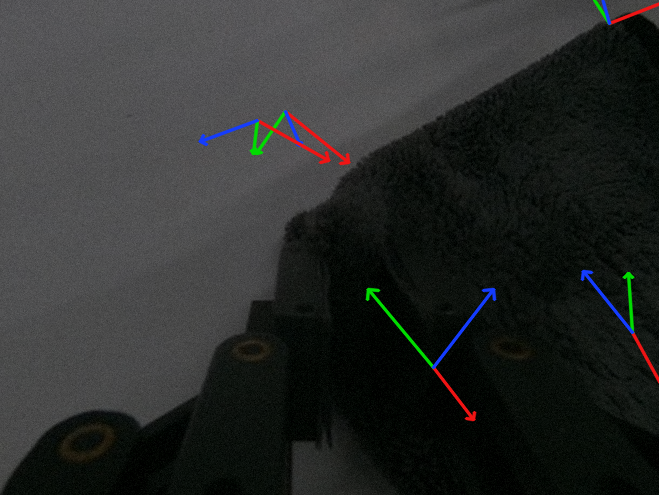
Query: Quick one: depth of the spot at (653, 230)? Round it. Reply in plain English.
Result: Looks like 13 cm.
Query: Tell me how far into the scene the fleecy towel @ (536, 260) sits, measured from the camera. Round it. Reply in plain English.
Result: The camera is 11 cm from the fleecy towel @ (536, 260).
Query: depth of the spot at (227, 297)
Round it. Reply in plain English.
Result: The camera is 11 cm from the spot at (227, 297).
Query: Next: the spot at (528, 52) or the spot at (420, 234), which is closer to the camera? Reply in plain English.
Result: The spot at (420, 234) is nearer the lens.
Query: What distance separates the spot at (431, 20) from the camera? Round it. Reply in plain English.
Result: 17 cm from the camera.
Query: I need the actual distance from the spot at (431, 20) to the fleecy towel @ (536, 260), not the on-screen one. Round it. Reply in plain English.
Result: ~10 cm
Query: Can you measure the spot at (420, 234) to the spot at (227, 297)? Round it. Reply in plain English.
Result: It comes to 5 cm.
